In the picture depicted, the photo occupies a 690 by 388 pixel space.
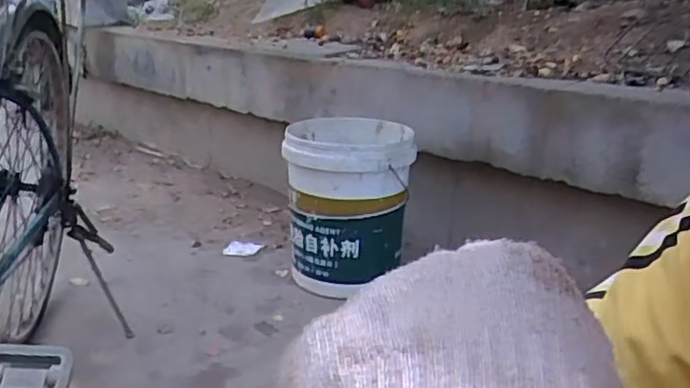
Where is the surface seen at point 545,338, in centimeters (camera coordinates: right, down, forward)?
(5.3, 3.8, 17.4)

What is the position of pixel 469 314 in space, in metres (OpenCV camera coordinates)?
(0.035, 0.034, 0.182)

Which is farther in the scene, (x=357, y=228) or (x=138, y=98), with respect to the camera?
(x=138, y=98)

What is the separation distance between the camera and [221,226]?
1828mm

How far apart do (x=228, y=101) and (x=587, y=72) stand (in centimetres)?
106.7

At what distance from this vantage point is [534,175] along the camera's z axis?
4.686 feet

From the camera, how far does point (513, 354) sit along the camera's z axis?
168 mm

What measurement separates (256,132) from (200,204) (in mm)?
281

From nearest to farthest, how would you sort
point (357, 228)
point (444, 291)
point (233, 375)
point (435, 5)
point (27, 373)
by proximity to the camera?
1. point (444, 291)
2. point (27, 373)
3. point (233, 375)
4. point (357, 228)
5. point (435, 5)

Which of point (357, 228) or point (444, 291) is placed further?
point (357, 228)

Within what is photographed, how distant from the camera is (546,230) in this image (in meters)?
1.476

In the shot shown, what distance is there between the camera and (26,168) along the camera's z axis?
1223 mm

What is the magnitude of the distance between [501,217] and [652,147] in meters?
0.385

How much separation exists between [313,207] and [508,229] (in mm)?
457

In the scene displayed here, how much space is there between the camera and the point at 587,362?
17.3 cm

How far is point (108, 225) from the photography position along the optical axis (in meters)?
1.796

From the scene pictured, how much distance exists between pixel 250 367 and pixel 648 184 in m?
0.821

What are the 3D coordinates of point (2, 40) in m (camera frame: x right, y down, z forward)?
(-0.480, -0.215, 0.916)

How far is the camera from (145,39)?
220.3 cm

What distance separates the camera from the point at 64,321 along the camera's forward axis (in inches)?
51.75

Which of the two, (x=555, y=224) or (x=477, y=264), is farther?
(x=555, y=224)

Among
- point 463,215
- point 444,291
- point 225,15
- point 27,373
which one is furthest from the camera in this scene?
point 225,15

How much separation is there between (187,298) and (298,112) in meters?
0.699
